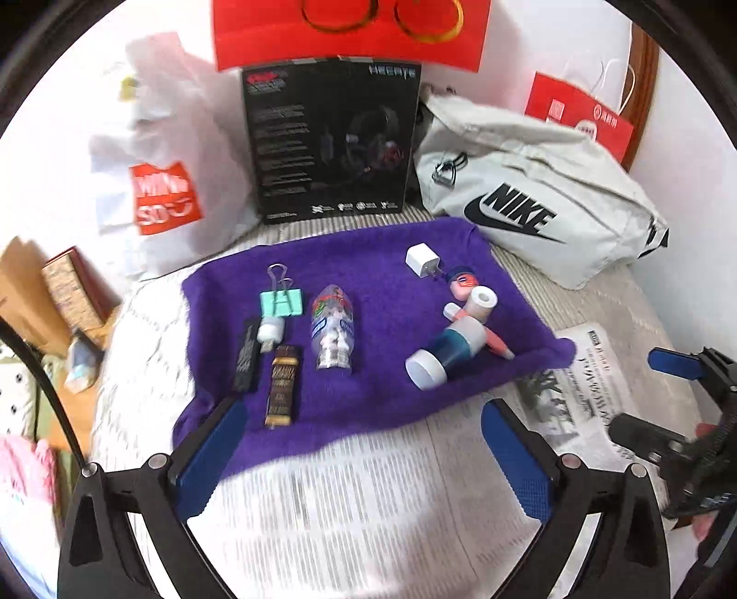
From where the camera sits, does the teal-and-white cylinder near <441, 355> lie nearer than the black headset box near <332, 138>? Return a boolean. true
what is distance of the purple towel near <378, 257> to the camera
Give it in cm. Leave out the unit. 33.4
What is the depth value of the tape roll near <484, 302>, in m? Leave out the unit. 0.267
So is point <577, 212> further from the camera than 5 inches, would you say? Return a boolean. true
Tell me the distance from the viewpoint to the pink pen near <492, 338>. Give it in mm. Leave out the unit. 261
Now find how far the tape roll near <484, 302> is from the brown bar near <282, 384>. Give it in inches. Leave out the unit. 8.2
